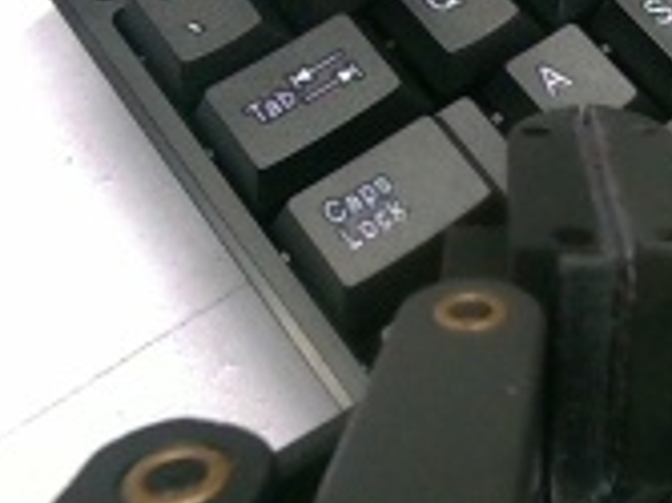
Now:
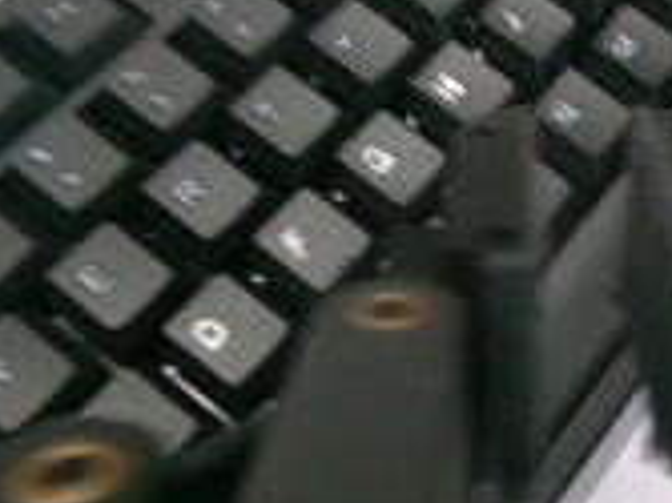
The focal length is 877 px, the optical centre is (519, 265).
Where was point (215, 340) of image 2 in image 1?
out of view
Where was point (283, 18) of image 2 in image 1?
out of view
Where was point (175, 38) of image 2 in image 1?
out of view
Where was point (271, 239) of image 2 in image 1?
out of view
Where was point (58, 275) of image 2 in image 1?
out of view
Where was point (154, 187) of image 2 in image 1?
out of view
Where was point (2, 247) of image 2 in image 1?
out of view
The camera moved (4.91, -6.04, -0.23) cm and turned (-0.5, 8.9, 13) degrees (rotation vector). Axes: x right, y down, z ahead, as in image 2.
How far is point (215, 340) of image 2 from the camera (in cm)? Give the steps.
Same point in image 1: out of view, so can't triangulate
Depth by eye ~ 12.8 cm
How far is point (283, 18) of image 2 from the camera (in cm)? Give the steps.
Same point in image 1: out of view, so can't triangulate
Depth by eye ~ 15.0 cm
